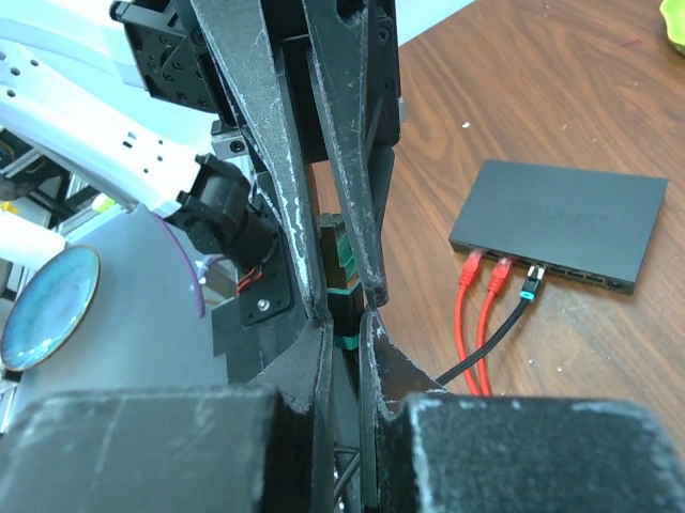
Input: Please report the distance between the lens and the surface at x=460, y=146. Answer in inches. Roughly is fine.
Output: 19 inches.
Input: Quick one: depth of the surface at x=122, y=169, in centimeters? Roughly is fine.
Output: 38 centimeters.
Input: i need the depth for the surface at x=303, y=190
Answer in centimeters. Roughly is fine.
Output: 11 centimeters.
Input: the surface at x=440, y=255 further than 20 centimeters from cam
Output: Yes.
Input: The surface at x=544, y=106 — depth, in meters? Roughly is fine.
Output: 0.46 meters.
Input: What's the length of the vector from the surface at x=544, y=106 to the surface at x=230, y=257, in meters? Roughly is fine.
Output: 0.40 meters.
